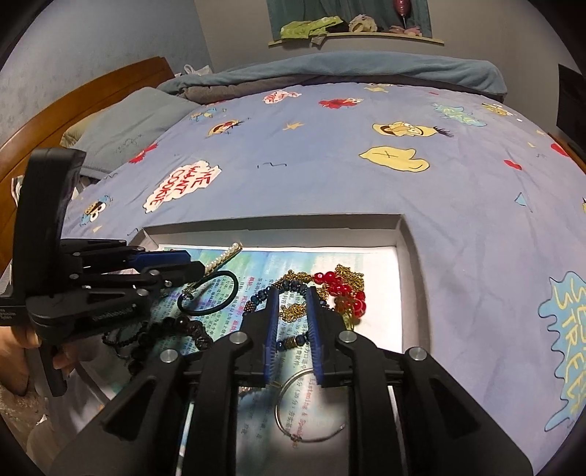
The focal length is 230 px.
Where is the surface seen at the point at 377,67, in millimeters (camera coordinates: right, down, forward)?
(376, -745, 702)

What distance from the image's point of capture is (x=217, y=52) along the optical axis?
5.306 feet

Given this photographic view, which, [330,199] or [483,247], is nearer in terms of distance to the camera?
[483,247]

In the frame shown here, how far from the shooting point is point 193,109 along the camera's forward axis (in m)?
0.926

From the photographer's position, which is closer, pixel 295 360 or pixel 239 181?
pixel 295 360

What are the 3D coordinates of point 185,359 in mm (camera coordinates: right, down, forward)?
(-38, 44, 68)

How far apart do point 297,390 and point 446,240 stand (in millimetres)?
167

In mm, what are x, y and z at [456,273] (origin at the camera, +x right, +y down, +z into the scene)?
(130, 26, 139)

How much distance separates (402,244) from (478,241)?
0.295ft

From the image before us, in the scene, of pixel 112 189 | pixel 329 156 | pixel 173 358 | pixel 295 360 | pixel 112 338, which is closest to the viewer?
pixel 173 358

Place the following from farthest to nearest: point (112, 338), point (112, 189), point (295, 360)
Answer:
point (112, 189)
point (112, 338)
point (295, 360)

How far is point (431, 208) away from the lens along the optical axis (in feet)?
0.640

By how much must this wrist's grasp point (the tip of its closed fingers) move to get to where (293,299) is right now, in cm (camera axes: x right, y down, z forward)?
(0.1, 0.7, 3.5)

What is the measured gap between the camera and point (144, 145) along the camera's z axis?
25.85 inches

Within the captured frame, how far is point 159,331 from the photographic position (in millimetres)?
158

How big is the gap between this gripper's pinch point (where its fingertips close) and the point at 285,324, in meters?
0.032

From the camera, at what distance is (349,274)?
16.3cm

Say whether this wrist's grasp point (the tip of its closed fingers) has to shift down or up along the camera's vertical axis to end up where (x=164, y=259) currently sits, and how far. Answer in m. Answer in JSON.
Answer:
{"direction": "up", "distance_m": 0.020}

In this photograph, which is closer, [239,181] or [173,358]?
[173,358]

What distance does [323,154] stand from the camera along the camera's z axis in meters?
0.323

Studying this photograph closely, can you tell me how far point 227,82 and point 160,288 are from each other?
45.67 inches

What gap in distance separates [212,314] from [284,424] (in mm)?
103

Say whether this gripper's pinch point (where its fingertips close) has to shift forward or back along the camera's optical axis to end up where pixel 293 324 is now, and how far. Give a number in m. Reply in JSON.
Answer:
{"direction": "forward", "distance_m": 0.020}

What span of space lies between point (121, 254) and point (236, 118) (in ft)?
2.020

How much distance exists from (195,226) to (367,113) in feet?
1.484

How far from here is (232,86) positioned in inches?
35.53

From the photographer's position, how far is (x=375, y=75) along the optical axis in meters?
0.717
